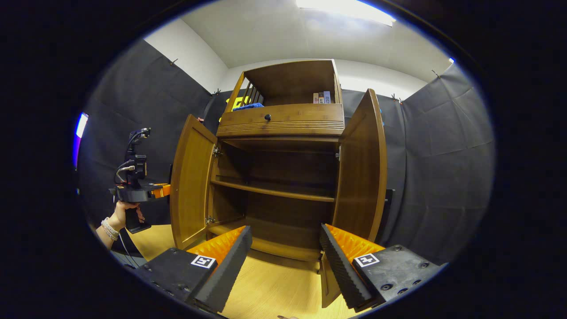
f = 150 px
the point at (x=232, y=166) vs the point at (x=257, y=64) closest - the point at (x=232, y=166)
foreground pick, the point at (x=186, y=157) vs the point at (x=356, y=163) - the point at (x=356, y=163)
nearer of the point at (x=177, y=174) and the point at (x=381, y=80) - the point at (x=177, y=174)
camera range to the point at (x=221, y=107) - 123.5 cm
